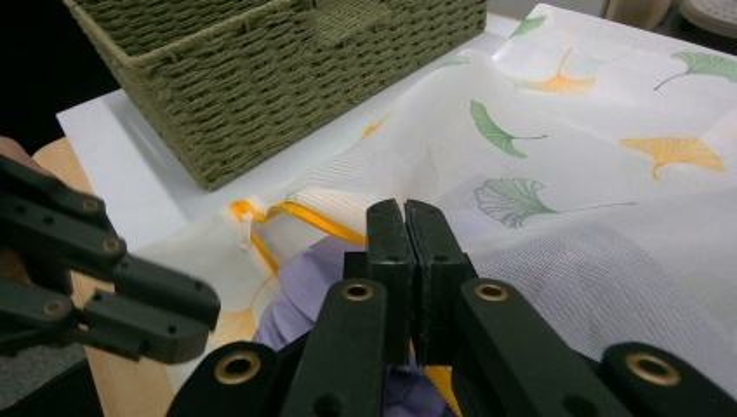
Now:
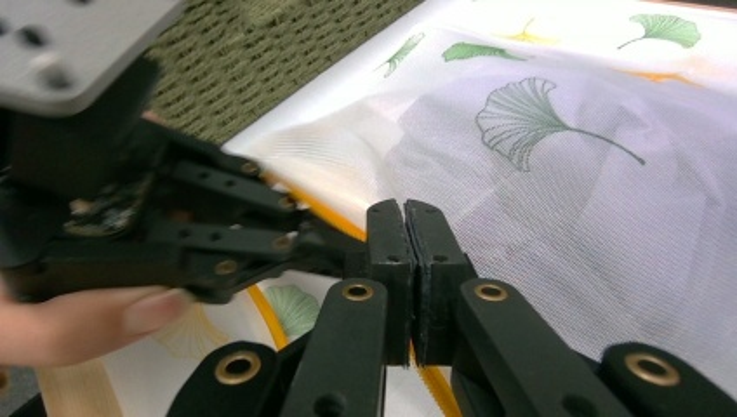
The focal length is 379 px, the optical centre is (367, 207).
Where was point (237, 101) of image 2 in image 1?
[297, 114]
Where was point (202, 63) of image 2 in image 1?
[273, 76]
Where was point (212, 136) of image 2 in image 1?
[270, 144]
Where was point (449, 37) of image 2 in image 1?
[498, 74]
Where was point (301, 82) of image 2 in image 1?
[355, 102]
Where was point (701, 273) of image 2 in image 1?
out of view
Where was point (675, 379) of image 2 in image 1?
on the gripper
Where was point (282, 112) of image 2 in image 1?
[336, 128]
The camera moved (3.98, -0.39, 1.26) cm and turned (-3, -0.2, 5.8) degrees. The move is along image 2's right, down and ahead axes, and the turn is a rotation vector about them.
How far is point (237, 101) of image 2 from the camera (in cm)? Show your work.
Match in image 1: (297, 114)
Lens distortion: small
Without the rotation = (297, 114) rotated by (3, 0.2, -5.8) degrees = (287, 100)
Parallax in x = 287 - 237 = 50 px
Pixels from centre = 287 - 367 = -80 px
Depth = (focal length * move right - pixels from centre * move ahead) / parallax = (379 * 3.98 - (-80) * 1.26) / 50 = (1508.42 - (-100.8)) / 50 = 1609.22 / 50 = 32.2 cm
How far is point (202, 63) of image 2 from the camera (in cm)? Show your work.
Match in image 1: (273, 76)
Lens distortion: small
Without the rotation = (273, 76) rotated by (3, 0.2, -5.8) degrees = (259, 64)
Parallax in x = 259 - 202 = 57 px
Pixels from centre = 259 - 367 = -108 px
Depth = (focal length * move right - pixels from centre * move ahead) / parallax = (379 * 3.98 - (-108) * 1.26) / 57 = (1508.42 - (-136.08)) / 57 = 1644.5 / 57 = 28.9 cm
